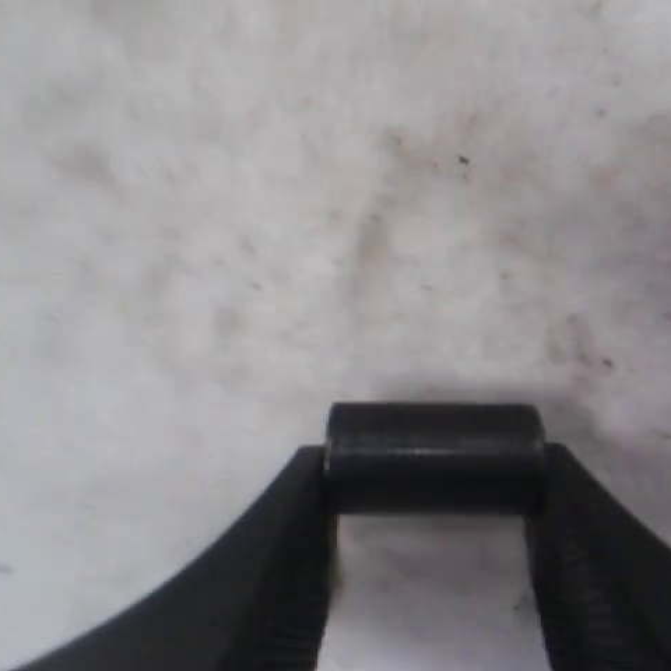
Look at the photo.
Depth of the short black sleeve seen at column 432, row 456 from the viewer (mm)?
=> 107 millimetres
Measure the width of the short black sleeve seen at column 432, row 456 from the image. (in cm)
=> 1.7 centimetres
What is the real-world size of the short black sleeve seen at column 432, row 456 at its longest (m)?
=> 0.034 metres
